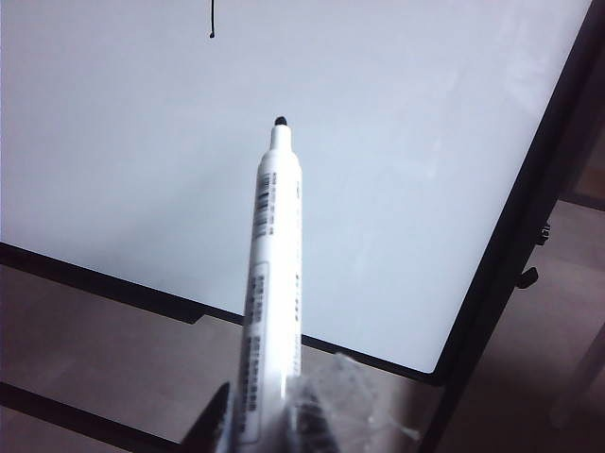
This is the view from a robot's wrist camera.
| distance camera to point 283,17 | 40 cm |
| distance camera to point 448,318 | 50 cm |
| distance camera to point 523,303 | 185 cm |
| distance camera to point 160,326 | 143 cm |
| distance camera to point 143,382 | 125 cm |
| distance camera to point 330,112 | 42 cm |
